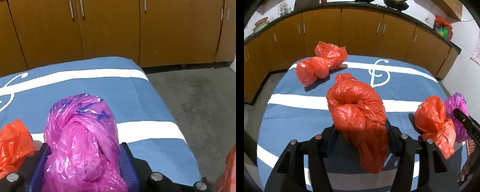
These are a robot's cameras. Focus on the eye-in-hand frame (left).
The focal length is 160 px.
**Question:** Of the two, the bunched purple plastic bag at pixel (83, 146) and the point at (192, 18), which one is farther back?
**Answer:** the point at (192, 18)

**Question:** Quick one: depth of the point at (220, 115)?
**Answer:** 0.900m

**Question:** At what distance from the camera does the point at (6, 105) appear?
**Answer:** 0.226m

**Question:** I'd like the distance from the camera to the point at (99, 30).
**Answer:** 0.897m

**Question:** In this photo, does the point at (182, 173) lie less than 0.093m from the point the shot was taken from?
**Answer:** nope

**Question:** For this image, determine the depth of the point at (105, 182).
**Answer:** 0.082m

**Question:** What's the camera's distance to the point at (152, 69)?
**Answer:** 1.268m

